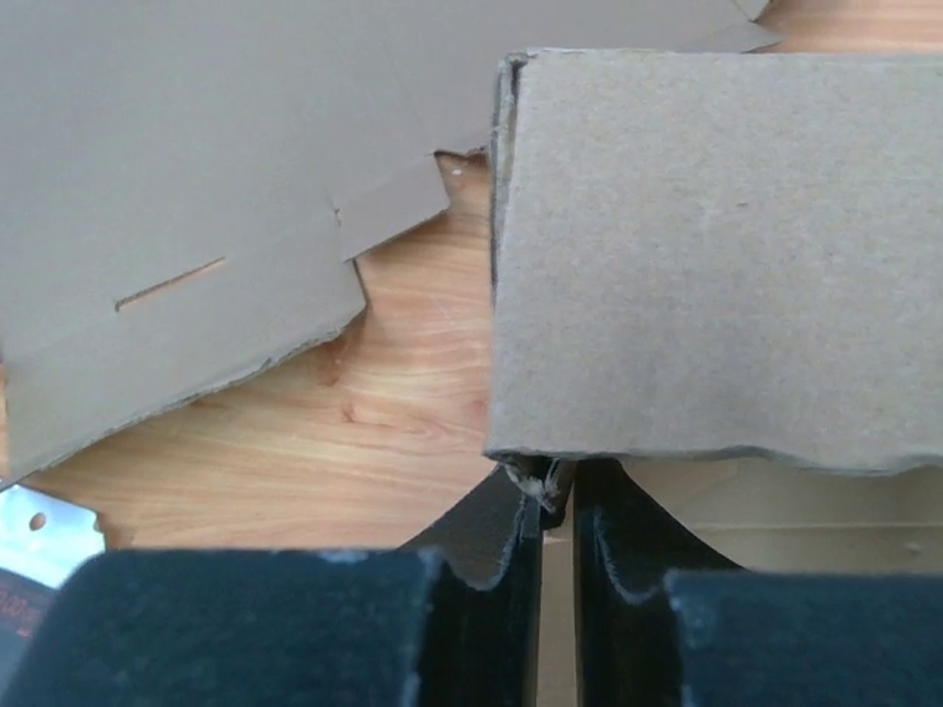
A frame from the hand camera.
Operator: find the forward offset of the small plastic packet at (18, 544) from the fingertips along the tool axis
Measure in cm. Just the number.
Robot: 2.9
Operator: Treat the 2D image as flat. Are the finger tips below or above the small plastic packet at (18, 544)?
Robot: above
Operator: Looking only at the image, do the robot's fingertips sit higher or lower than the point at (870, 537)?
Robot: higher
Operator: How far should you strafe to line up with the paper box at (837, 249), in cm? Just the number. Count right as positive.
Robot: 4.3
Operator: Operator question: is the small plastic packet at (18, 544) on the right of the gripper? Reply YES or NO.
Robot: NO
